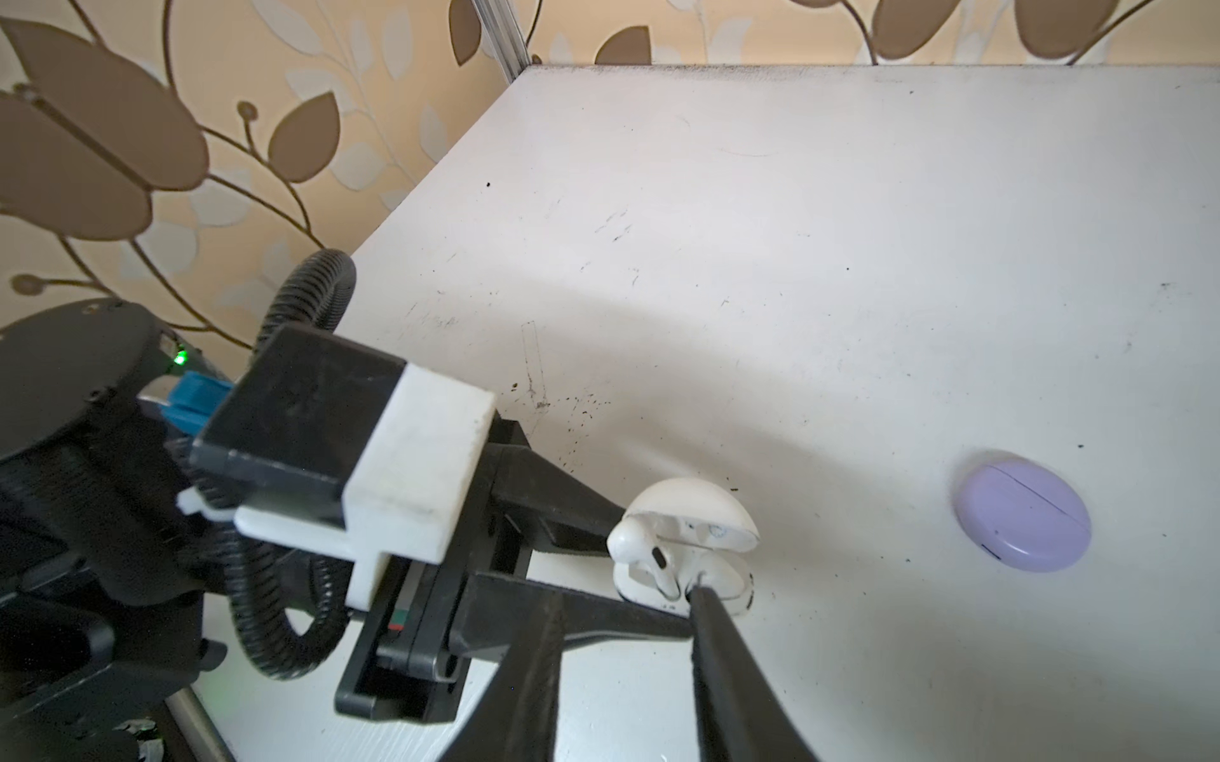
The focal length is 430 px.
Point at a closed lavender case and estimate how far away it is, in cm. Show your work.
Position in the image: (1019, 521)
Endpoints: (995, 556), (1052, 472)
Apparent size = √((1052 - 995)² + (556 - 472)²) = 102 px
True size ≈ 5.0 cm
Distance = focal length · true size / apparent size = 430 · 5.0 / 102 = 21.1 cm
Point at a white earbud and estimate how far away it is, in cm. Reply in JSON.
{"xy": [644, 550], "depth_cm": 14.1}
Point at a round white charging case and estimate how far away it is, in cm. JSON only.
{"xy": [719, 511], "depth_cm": 14.4}
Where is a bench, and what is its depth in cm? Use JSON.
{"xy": [792, 232], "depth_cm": 35.0}
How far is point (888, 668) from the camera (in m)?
0.201
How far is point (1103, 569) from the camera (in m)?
0.200
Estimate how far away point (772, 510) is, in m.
0.248
